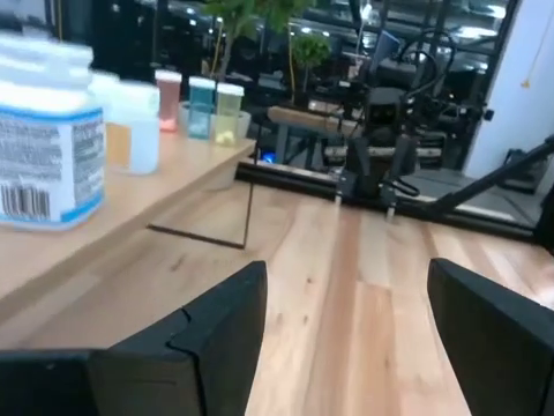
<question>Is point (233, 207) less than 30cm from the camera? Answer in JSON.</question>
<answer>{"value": false}</answer>
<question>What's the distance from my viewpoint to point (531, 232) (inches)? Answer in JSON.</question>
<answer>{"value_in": 27.2}</answer>
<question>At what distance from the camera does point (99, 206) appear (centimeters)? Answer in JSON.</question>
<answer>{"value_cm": 21.7}</answer>
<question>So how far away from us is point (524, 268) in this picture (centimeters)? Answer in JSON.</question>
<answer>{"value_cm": 57.5}</answer>
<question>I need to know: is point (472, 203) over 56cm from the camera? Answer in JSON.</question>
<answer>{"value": true}</answer>
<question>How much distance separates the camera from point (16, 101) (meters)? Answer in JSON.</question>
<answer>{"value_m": 0.161}</answer>
